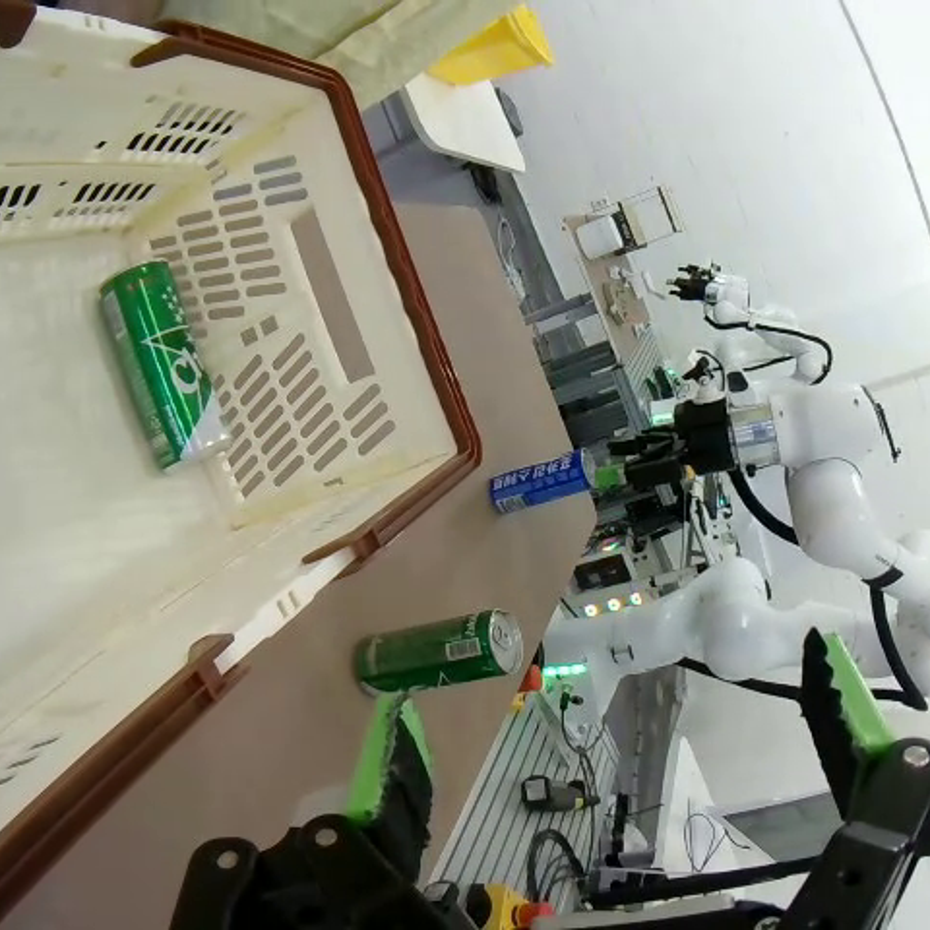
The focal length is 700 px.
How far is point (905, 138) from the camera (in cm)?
343.6
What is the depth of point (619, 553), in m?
3.152
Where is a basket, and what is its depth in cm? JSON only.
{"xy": [113, 582], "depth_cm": 34.9}
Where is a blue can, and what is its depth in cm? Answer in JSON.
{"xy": [531, 485], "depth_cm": 86.6}
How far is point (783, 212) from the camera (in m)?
3.873
